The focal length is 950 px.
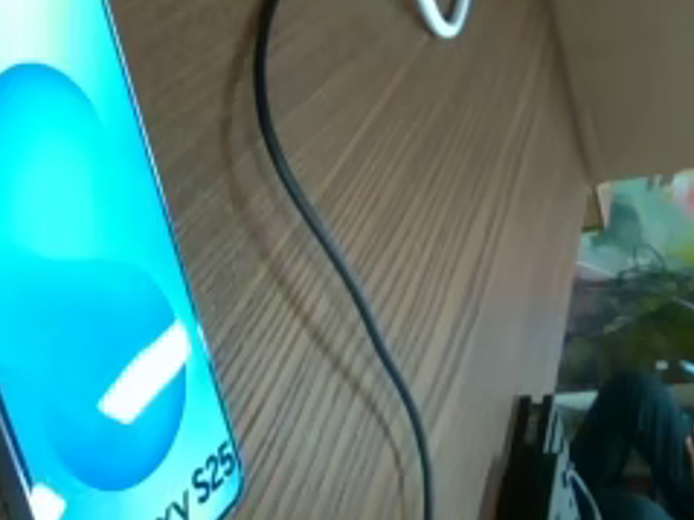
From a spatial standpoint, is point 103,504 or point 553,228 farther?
point 553,228

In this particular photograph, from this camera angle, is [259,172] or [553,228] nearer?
[259,172]

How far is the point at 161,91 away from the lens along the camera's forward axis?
249 mm

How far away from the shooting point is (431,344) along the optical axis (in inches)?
16.44

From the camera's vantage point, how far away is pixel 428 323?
421 mm

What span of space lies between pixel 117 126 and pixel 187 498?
0.291 ft

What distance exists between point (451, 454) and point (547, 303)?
242 millimetres

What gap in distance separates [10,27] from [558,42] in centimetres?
69.9

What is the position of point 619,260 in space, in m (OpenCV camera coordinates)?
(0.727, 0.000, 2.530)

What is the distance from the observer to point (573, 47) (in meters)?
0.83

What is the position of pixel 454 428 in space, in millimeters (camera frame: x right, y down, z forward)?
(49, 77, 432)

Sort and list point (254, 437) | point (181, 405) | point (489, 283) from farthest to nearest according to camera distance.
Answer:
point (489, 283) → point (254, 437) → point (181, 405)

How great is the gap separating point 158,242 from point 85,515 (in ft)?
0.21

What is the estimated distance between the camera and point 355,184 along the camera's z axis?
0.36m

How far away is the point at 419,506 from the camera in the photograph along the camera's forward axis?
382mm

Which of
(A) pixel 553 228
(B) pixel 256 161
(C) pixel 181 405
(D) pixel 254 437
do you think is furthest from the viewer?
(A) pixel 553 228

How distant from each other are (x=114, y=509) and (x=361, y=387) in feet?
0.51

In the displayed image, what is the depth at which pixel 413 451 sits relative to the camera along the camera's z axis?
38.3cm

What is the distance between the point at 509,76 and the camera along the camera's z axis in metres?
0.63

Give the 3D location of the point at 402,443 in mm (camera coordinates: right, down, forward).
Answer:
(22, 73, 374)

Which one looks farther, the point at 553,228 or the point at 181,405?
the point at 553,228

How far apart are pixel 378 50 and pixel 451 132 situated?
0.09 metres

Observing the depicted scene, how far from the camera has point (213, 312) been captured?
260 millimetres
